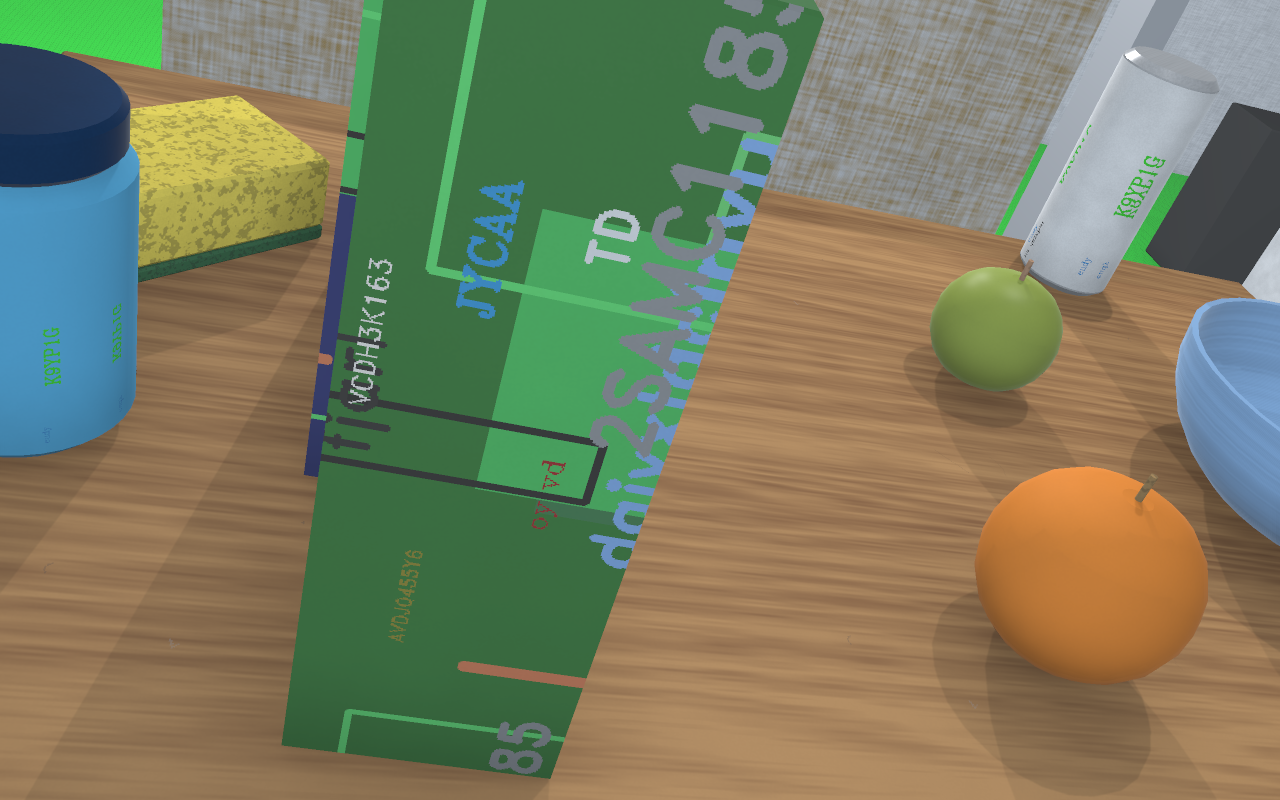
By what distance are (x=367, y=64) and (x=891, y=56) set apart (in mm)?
752

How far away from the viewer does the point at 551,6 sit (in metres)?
0.184

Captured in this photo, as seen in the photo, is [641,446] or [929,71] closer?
[641,446]

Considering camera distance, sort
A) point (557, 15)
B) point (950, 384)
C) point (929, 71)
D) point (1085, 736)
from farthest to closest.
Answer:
point (929, 71)
point (950, 384)
point (1085, 736)
point (557, 15)

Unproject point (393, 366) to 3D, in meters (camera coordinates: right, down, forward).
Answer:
(-0.049, -0.007, 0.224)

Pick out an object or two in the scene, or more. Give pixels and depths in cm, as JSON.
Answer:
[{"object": "can", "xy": [1118, 169], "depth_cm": 61.9}]

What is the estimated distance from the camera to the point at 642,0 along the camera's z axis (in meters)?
0.184

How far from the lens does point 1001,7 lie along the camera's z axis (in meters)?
0.945

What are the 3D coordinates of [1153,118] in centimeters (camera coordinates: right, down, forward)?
(27.2, -14.9, 60.1)

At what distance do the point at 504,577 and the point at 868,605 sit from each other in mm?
178

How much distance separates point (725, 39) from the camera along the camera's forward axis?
18.8cm

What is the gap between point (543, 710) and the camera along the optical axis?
287 mm

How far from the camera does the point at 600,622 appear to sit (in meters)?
0.269

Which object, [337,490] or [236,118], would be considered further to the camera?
[236,118]

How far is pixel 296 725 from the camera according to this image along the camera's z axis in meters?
0.286

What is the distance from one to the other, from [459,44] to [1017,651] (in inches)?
11.32

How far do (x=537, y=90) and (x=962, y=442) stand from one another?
35.3 centimetres

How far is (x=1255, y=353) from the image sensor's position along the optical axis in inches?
22.30
